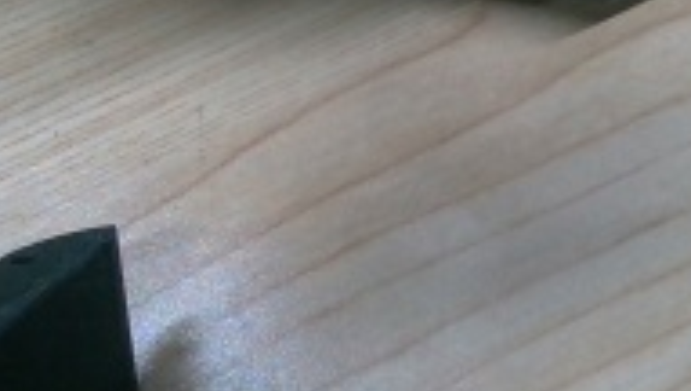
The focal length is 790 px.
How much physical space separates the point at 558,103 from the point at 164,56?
54 millimetres

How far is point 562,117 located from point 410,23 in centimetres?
2.5

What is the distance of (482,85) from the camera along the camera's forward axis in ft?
0.344

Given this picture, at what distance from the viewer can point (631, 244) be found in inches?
3.69

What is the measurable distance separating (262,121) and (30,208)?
3.0 cm

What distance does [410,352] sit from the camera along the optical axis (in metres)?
0.089

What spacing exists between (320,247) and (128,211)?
0.024 meters

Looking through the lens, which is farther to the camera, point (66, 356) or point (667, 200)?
point (667, 200)

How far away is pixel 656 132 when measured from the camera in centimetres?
10.0

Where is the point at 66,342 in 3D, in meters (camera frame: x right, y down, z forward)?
(-0.022, 0.012, 0.064)

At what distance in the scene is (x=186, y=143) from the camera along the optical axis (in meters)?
0.103

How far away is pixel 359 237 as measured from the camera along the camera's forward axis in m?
0.096

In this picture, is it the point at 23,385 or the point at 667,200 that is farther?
the point at 667,200

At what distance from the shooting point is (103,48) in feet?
0.362

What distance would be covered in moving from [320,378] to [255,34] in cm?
4.9

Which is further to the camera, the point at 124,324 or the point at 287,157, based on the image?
the point at 287,157

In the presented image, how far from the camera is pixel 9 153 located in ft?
0.339

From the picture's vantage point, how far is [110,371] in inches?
2.79

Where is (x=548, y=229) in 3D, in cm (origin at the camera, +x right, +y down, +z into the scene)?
(2.5, 0.4, 9.5)

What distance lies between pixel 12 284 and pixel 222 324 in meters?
0.032

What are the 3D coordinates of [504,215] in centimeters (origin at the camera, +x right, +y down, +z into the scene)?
(2.0, 0.2, 9.6)
